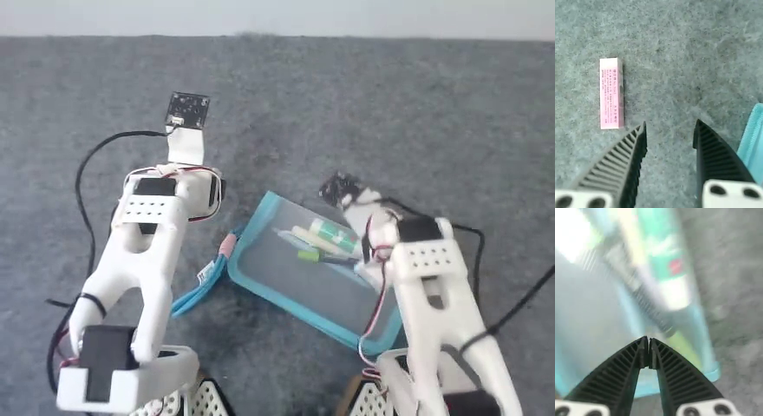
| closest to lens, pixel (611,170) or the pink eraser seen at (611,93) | pixel (611,170) |
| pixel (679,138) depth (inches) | 6.4 |
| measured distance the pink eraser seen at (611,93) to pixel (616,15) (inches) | 2.7 |
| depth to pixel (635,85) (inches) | 6.7 |
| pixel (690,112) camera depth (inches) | 6.5 |
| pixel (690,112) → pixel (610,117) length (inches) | 2.7 |
